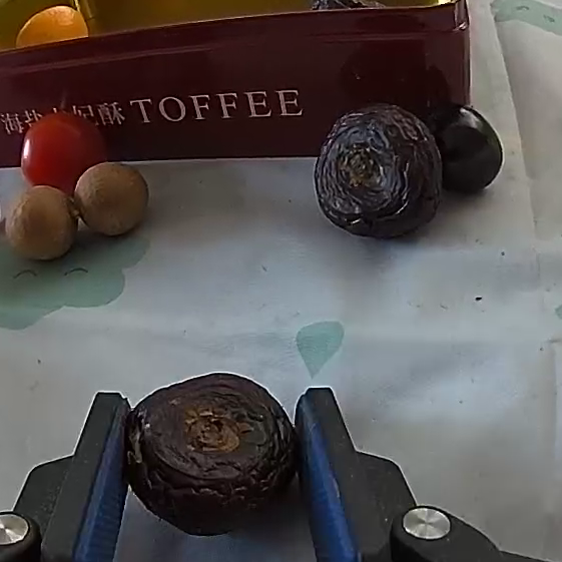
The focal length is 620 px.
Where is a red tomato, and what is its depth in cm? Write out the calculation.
Location: (63, 145)
Edges: (29, 181), (89, 121)
Size in pixels = √((89 − 29)² + (181 − 121)²) = 85 px
Physical size ≈ 3.0 cm
Distance = focal length × physical size / size in pixels = 620 × 3.0 / 85 = 21.9 cm
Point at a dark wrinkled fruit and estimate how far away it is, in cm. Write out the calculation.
Location: (213, 452)
Edges: (139, 499), (275, 401)
Size in pixels = √((275 − 139)² + (499 − 401)²) = 168 px
Physical size ≈ 3.1 cm
Distance = focal length × physical size / size in pixels = 620 × 3.1 / 168 = 11.4 cm
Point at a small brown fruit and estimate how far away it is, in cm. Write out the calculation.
Location: (113, 194)
Edges: (111, 162), (111, 235)
Size in pixels = 235 − 162 = 73 px
Physical size ≈ 2.3 cm
Distance = focal length × physical size / size in pixels = 620 × 2.3 / 73 = 19.5 cm
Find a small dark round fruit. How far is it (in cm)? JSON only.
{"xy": [469, 145], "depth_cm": 16.7}
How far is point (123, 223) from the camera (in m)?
0.190
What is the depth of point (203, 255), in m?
0.180
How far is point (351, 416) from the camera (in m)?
0.127
